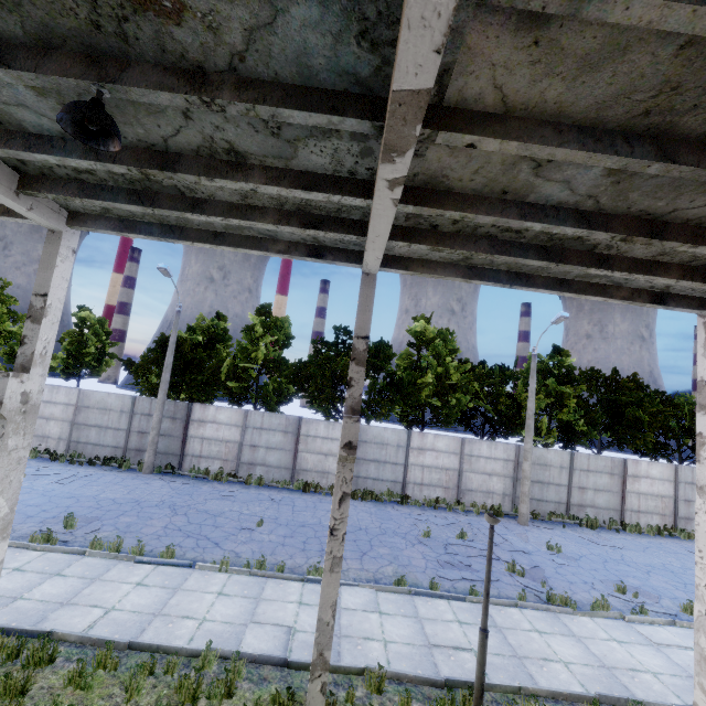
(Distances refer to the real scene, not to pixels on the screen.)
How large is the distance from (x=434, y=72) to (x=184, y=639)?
9824 mm

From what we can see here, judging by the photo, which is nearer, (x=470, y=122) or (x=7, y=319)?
(x=470, y=122)

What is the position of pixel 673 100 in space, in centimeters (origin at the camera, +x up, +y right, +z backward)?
(233, 297, -327)

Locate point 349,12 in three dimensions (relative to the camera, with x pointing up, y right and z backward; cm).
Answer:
(279, -3, -289)

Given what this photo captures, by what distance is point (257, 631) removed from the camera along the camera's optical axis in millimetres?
7488

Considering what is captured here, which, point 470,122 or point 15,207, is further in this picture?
point 15,207

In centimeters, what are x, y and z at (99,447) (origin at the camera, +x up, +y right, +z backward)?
(-506, -1358, -1894)

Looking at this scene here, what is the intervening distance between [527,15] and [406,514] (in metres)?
17.4

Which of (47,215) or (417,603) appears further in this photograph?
(417,603)

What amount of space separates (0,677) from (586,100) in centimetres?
1130

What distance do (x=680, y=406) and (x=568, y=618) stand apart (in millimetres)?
25794

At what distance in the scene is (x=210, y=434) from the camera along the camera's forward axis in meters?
19.2

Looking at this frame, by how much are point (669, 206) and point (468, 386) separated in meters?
20.7

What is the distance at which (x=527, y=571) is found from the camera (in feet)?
39.3

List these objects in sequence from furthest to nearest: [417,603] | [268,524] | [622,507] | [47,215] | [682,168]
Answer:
[622,507]
[268,524]
[417,603]
[47,215]
[682,168]

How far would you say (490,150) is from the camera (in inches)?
147

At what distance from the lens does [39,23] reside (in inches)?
130

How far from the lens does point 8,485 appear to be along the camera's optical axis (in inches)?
245

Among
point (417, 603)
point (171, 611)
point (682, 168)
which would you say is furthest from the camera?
point (417, 603)

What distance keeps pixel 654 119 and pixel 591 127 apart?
54cm

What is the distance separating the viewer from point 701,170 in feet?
12.0

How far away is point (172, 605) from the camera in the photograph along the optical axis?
8070 mm

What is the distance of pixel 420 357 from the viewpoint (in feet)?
77.0
